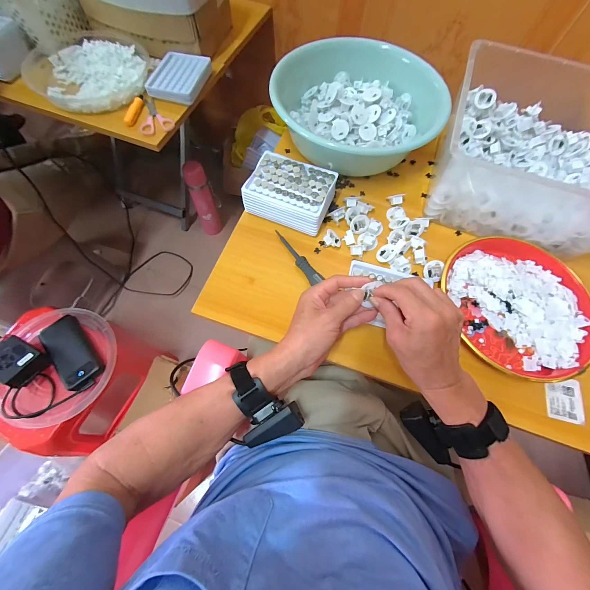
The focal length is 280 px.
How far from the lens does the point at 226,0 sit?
1.946 feet

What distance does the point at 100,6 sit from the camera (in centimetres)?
50.3

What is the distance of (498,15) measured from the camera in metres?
0.560

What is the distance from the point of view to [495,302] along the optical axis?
0.409 metres

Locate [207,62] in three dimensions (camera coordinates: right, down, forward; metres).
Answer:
(-0.176, -0.466, 0.551)

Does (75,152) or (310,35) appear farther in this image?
(75,152)

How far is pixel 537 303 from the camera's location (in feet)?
1.314

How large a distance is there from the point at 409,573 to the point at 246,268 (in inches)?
14.96

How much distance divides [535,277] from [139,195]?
1.066 m

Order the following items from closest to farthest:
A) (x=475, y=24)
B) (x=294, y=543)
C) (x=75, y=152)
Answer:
(x=294, y=543) → (x=475, y=24) → (x=75, y=152)

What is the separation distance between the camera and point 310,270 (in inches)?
16.28

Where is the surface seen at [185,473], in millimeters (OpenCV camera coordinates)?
(-117, 192, 296)

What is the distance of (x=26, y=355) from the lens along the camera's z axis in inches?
19.52

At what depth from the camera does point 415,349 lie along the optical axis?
29.9 cm

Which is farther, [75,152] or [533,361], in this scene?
[75,152]

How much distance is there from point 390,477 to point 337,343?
6.49 inches

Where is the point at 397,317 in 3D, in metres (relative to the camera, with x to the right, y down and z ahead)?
(0.120, 0.026, 0.321)

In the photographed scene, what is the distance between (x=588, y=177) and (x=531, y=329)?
0.889 ft

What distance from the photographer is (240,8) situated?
62.8 centimetres

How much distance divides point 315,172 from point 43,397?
2.149ft

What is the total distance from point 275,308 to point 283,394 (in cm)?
12.0

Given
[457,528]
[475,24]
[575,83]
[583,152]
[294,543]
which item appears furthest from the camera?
[475,24]

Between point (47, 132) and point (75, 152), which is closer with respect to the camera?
point (75, 152)
